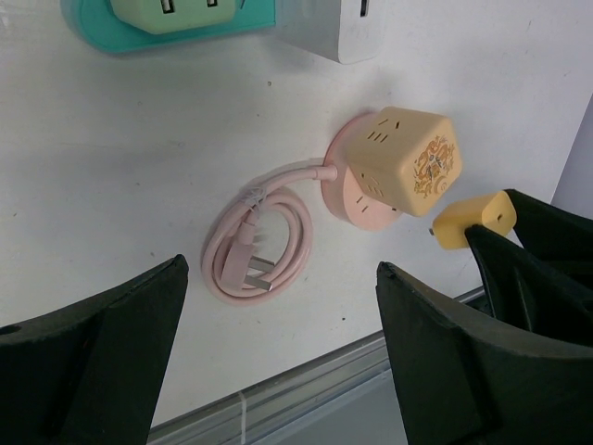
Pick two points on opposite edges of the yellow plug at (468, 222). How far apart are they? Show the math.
Actual size ≈ 6.0 cm
Edge pixels: (432, 233), (514, 209)
Apparent size = √((514 - 432)² + (233 - 209)²) = 85 px
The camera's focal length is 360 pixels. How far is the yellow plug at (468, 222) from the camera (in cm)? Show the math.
Distance = focal length × actual size / apparent size = 360 × 6.0 / 85 = 25.4 cm
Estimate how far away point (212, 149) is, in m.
0.25
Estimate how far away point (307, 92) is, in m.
0.27
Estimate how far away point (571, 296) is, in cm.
20.8
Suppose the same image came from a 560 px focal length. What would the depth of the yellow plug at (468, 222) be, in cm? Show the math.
Distance = focal length × actual size / apparent size = 560 × 6.0 / 85 = 39.5 cm
